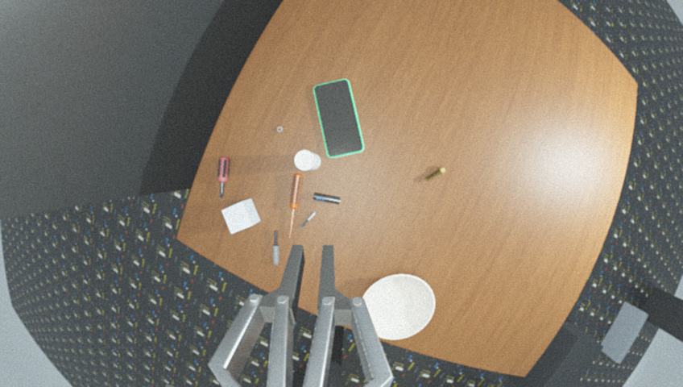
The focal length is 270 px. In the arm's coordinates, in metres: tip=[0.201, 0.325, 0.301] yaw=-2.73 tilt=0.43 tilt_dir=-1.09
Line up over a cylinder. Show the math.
Cylinder: at (307, 160)
Where the gripper would land: (339, 199)
Gap right in the image ≈ -0.046 m
Gap up in the image ≈ 0.069 m
Image right, in the arm's axes = (cos(yaw), sin(yaw)) = (cos(-2.73), sin(-2.73)) = (-0.916, -0.400)
Image up, in the arm's axes = (-sin(yaw), cos(yaw)) = (0.400, -0.916)
Move = gap right × image right + gap up × image up = -0.046 × (-0.916, -0.400) + 0.069 × (0.400, -0.916) = (0.070, -0.045) m
Target = tip + move = (0.201, 0.325) + (0.070, -0.045) = (0.271, 0.280) m
Distance to move = √(0.070² + (-0.045)²) = 0.083 m
Lined up before moving (within 0.02 m)? 0.083 ≥ 0.02, so no
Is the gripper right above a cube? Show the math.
Cube: at (241, 215)
Where the gripper would land: (339, 199)
Gap right in the image ≈ -0.180 m
Gap up in the image ≈ -0.027 m
Image right, in the arm's axes = (cos(yaw), sin(yaw)) = (cos(-2.73), sin(-2.73)) = (-0.916, -0.400)
Image up, in the arm's axes = (-sin(yaw), cos(yaw)) = (0.400, -0.916)
Move = gap right × image right + gap up × image up = -0.180 × (-0.916, -0.400) + (-0.027) × (0.400, -0.916) = (0.154, 0.097) m
Target = tip + move = (0.201, 0.325) + (0.154, 0.097) = (0.355, 0.422) m
Distance to move = √(0.154² + 0.097²) = 0.182 m
Lined up (within 0.02 m)? 0.182 ≥ 0.02, so no
